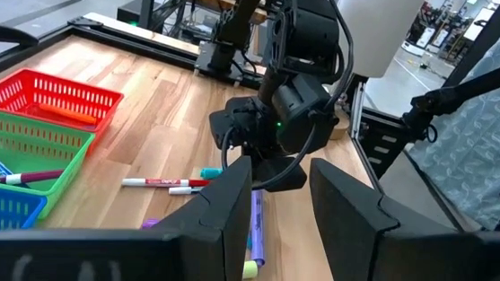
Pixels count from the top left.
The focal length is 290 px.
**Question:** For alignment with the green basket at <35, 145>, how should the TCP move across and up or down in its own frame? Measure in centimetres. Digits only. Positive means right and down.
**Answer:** -30.7, 10.4

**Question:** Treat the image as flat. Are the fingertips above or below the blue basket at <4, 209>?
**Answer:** Above

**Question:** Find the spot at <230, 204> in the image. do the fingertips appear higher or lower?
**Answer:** Higher

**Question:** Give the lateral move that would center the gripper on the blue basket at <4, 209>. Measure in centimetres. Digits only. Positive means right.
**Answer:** -26.5

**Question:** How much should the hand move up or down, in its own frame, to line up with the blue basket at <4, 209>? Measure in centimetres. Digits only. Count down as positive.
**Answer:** 12.5

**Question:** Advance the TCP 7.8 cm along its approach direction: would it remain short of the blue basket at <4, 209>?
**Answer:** Yes

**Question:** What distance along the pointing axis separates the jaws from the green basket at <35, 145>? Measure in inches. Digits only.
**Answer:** 9.8

